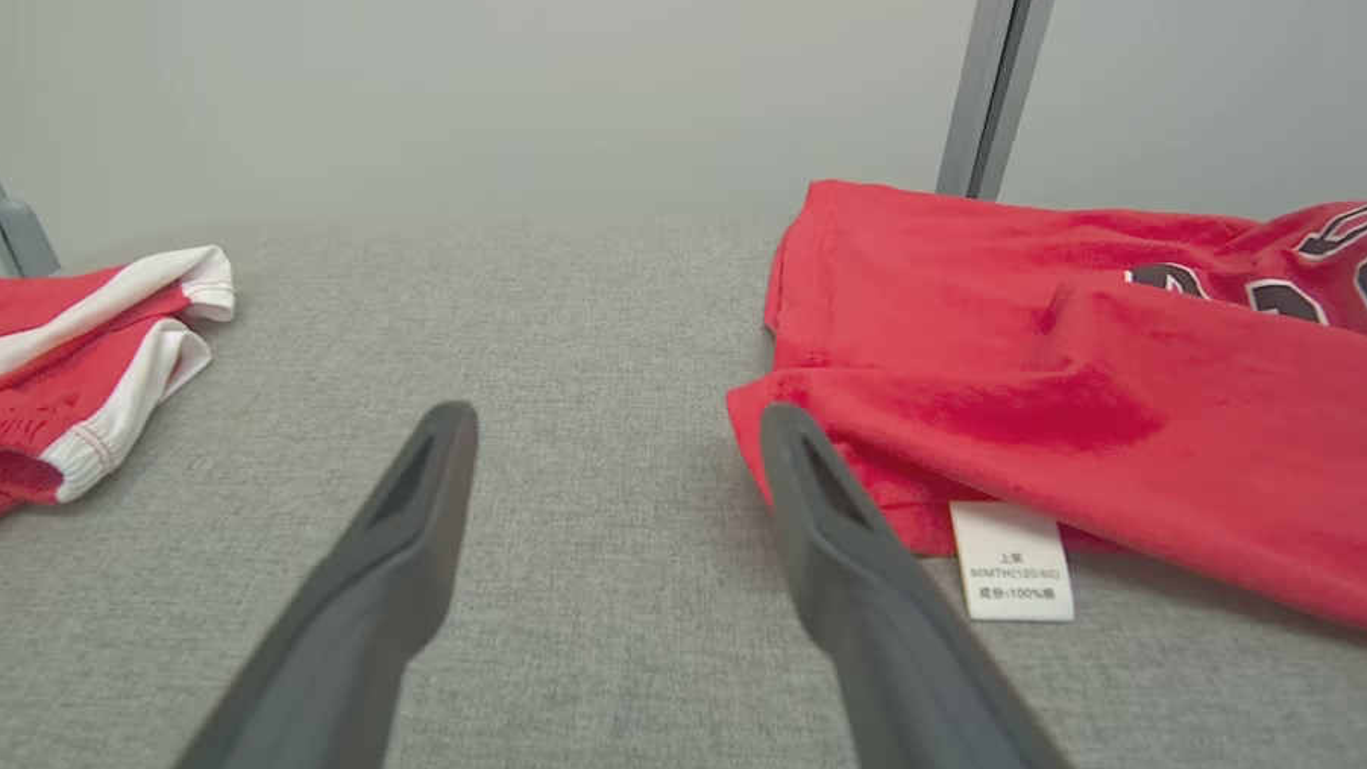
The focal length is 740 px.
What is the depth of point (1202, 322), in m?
0.23
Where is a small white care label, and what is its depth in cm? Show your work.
Position in the image: (1017, 587)
Endpoints: (1002, 502), (1023, 618)
Apparent span = √((1023 − 1002)² + (618 − 502)²) = 118 px
Actual span ≈ 3.0 cm
Distance = focal length × actual span ÷ apparent span = 740 × 3.0 ÷ 118 = 18.8 cm
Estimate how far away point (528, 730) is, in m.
0.17
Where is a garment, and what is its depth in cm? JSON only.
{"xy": [1071, 363], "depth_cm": 21.7}
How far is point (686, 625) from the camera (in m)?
0.19
